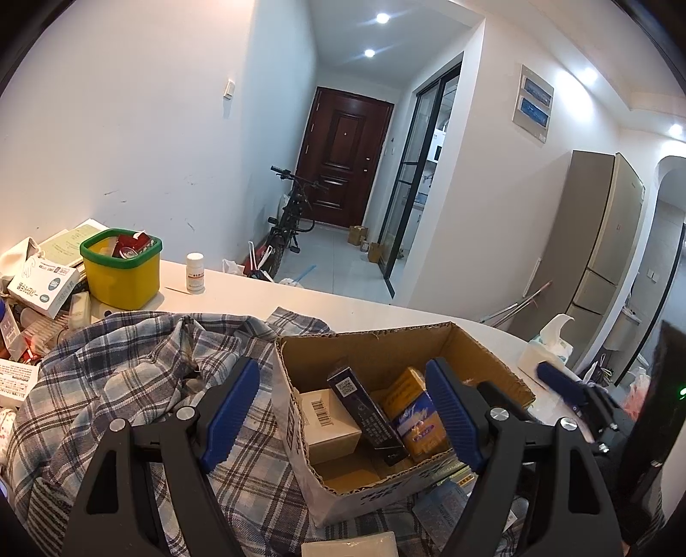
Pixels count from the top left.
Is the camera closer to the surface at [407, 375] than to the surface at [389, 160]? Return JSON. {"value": true}
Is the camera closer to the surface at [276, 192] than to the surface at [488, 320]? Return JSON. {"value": false}
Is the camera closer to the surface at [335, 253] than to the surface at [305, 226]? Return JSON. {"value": true}
